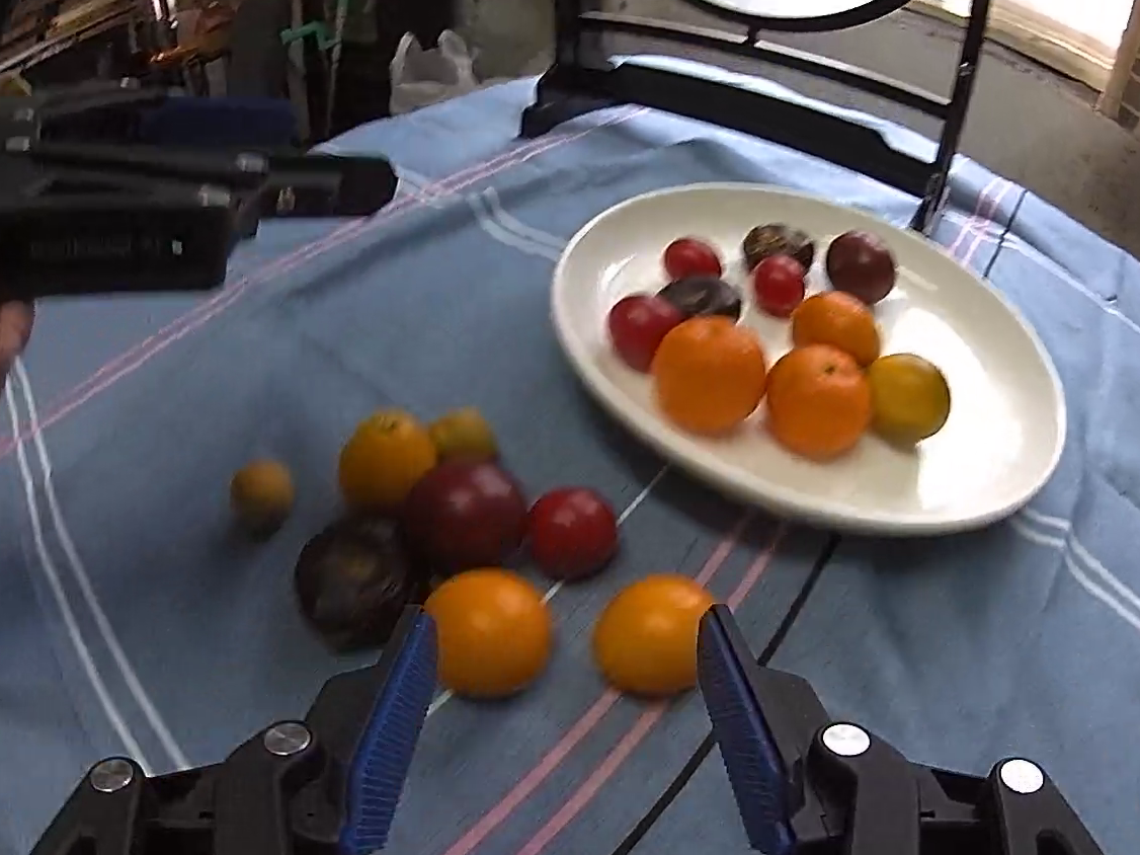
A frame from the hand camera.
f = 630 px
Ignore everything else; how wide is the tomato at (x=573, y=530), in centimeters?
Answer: about 3.0 cm
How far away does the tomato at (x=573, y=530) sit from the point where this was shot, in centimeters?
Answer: about 19.8 cm
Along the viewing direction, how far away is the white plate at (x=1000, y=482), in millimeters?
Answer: about 211 mm
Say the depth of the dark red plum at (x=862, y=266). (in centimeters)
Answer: about 29.4 cm
